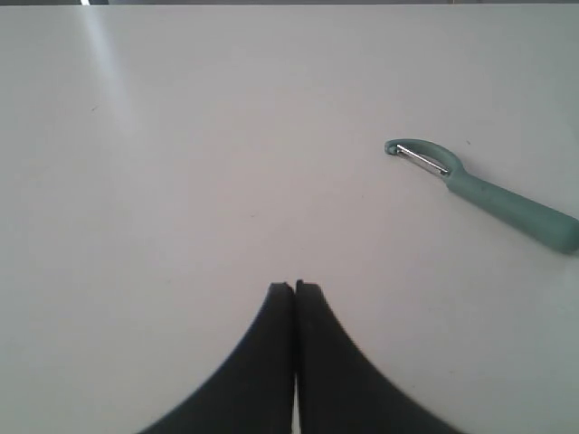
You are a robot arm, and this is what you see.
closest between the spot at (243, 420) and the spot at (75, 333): spot at (243, 420)
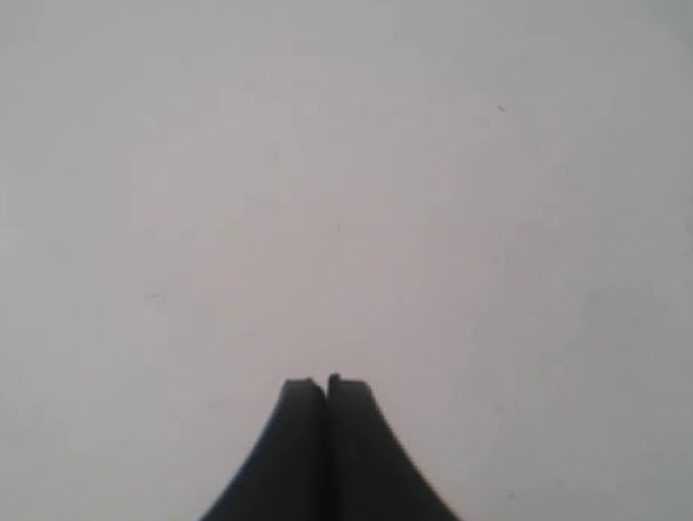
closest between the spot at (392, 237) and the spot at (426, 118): spot at (392, 237)
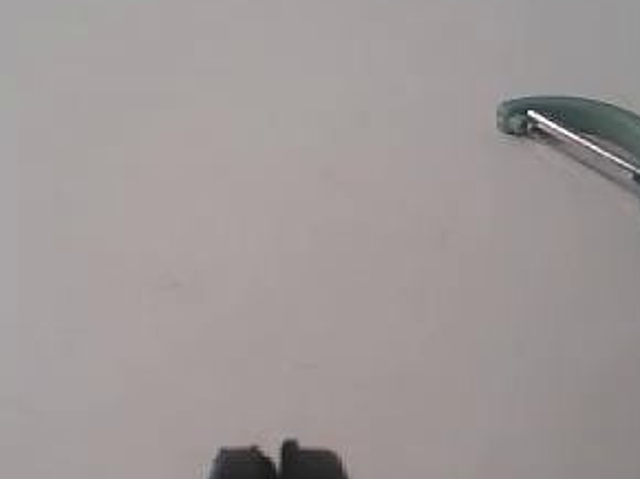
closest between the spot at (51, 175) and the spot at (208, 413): spot at (208, 413)
